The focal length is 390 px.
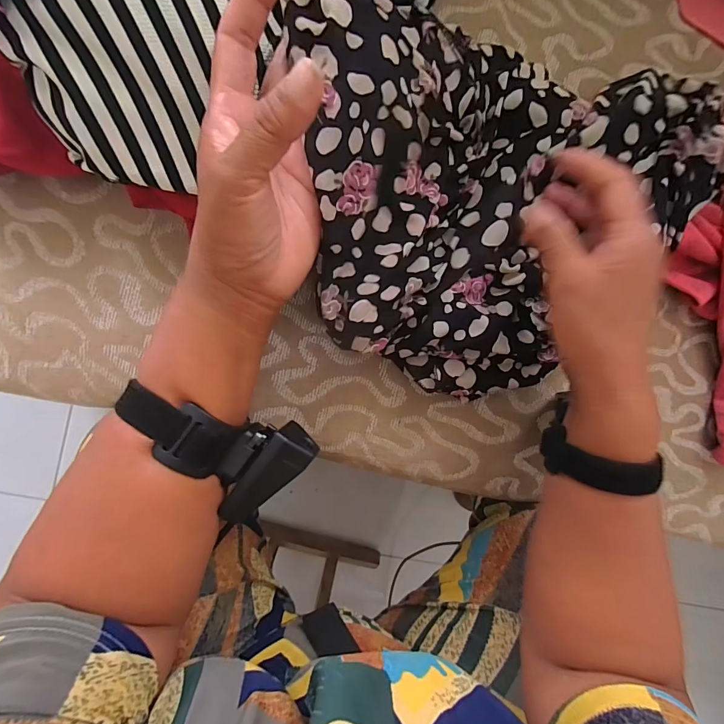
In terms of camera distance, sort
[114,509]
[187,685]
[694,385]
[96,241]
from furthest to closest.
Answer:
[694,385] > [96,241] > [187,685] > [114,509]

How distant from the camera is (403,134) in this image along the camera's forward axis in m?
0.241

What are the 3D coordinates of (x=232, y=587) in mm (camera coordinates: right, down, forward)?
(-105, 187, 322)

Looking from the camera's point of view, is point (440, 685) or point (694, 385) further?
point (694, 385)

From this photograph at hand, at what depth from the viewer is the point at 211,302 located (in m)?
0.217

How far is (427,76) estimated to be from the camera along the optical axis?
9.66 inches

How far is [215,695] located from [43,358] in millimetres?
286

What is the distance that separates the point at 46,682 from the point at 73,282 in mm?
263

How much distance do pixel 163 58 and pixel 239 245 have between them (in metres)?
0.125

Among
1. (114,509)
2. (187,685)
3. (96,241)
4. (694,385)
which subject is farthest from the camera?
(694,385)

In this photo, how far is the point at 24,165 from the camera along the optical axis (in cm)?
28.6

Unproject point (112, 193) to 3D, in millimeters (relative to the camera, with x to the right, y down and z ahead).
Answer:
(-191, -129, 315)

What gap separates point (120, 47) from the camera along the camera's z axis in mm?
224

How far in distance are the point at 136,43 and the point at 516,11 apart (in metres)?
0.308

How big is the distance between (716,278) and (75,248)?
0.539 meters

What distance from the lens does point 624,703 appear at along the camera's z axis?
0.213 metres

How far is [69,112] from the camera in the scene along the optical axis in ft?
0.765

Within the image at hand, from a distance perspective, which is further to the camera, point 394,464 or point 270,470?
point 394,464

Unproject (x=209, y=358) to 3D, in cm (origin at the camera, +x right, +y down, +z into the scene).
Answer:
(-8.4, -0.1, 22.4)

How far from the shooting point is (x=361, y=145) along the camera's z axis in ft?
0.747

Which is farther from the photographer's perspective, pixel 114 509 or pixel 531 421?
pixel 531 421

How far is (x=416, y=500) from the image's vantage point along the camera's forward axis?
0.800 m

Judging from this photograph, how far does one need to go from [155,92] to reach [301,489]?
2.217ft
